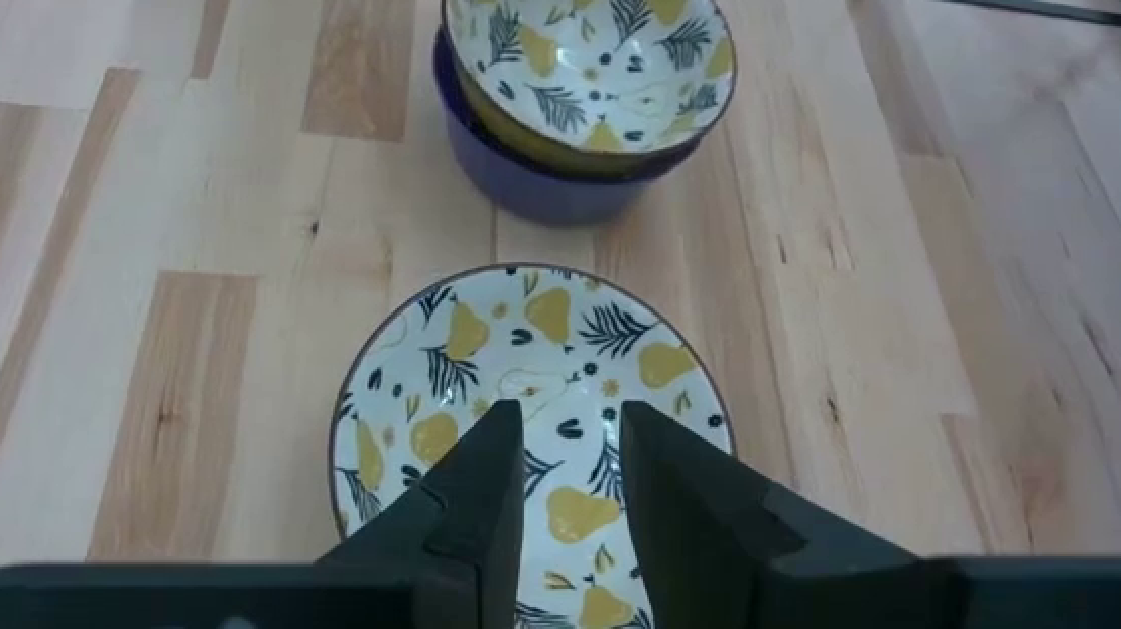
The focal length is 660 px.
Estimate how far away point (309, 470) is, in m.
0.233
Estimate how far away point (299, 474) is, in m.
0.231
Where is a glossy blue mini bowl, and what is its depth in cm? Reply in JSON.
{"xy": [553, 198], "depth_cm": 27.3}
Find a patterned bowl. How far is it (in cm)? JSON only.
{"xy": [583, 23], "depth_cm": 29.6}
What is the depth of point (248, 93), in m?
0.300
